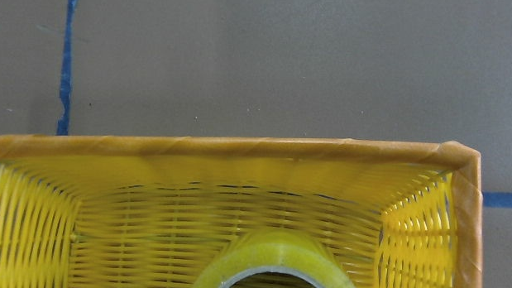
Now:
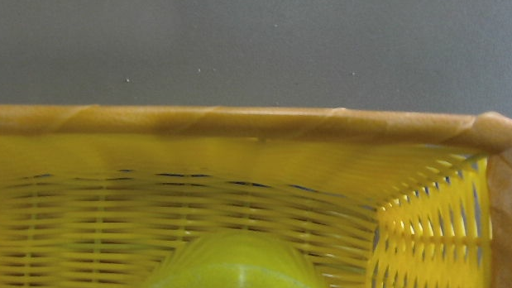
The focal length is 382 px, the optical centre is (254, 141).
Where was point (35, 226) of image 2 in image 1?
[128, 223]
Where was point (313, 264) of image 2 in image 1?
[334, 254]
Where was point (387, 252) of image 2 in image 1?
[389, 245]
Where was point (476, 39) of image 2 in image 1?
[455, 86]
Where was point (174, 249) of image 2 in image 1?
[230, 241]
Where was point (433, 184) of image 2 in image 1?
[418, 192]
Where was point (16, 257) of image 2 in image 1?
[113, 246]
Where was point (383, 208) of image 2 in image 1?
[385, 212]
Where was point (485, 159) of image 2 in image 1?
[450, 173]
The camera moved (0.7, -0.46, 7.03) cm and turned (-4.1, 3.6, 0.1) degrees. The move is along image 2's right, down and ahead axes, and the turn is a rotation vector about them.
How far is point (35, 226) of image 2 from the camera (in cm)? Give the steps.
In image 1: (128, 223)
Lens distortion: small
Corrected for the turn = (128, 223) rotated by (4.1, -3.6, -0.1) degrees = (103, 197)
Disparity in x = 103 - 35 = 68 px
Pixels from centre = 103 - 254 = -151 px
Depth = (focal length × move right - pixels from centre × move ahead) / disparity = (382 × 0.7 - (-151) × 7.03) / 68 = (267.4 - (-1061.53)) / 68 = 1328.93 / 68 = 19.5 cm
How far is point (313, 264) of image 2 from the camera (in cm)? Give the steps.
In image 1: (334, 254)
Lens distortion: small
Corrected for the turn = (334, 254) rotated by (4.1, -3.6, -0.1) degrees = (308, 224)
Disparity in y = 224 - 264 = -40 px
Pixels from centre = 224 - 141 = 83 px
Depth = (focal length × move down - pixels from centre × move ahead) / disparity = (382 × (-0.46) - 83 × 7.03) / (-40) = (-175.72 - 583.49) / (-40) = -759.21 / (-40) = 19.0 cm
